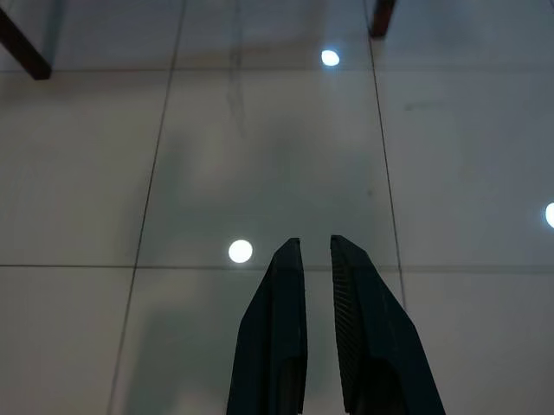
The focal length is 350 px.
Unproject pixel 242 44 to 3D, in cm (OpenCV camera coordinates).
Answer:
(-9.9, -44.0, 98.3)

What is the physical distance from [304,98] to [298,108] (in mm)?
35

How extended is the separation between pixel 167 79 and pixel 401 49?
2.083 ft

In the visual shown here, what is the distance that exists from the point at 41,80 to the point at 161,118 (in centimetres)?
38.7

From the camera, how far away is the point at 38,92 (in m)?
0.959

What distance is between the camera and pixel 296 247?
0.102 metres

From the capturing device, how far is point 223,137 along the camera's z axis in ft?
2.792

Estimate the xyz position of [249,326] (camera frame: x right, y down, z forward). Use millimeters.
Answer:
(-6, 26, 74)

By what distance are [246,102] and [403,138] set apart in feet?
1.293

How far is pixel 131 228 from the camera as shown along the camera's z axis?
0.785 m

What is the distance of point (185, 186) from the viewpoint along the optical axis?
809 mm

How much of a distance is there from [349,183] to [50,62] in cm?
91.0

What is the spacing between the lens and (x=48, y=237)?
2.646 feet

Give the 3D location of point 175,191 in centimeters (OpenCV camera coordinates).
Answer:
(-23.7, -2.3, 80.8)

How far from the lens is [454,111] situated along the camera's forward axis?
85.1 cm

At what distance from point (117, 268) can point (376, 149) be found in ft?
2.085

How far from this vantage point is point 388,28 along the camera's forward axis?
1.000 m

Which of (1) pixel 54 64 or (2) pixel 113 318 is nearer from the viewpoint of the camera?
(2) pixel 113 318

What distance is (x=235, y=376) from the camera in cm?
6.6
